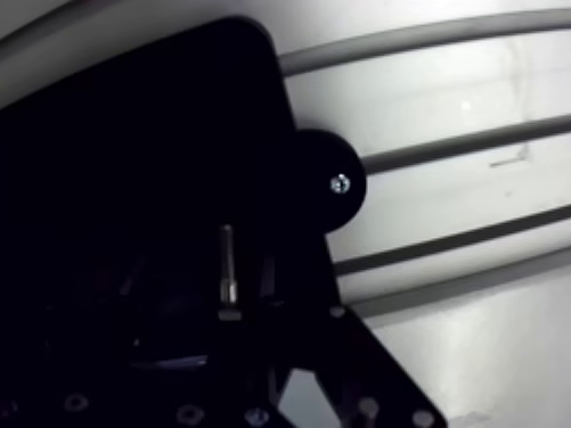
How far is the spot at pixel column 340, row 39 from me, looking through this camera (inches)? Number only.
6.2
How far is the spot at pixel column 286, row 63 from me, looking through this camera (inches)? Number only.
6.5
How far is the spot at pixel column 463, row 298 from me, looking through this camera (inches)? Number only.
8.2
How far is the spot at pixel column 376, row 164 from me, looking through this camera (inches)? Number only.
7.3
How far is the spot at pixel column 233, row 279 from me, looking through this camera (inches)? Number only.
7.5
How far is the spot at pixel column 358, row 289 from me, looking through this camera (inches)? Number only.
8.5
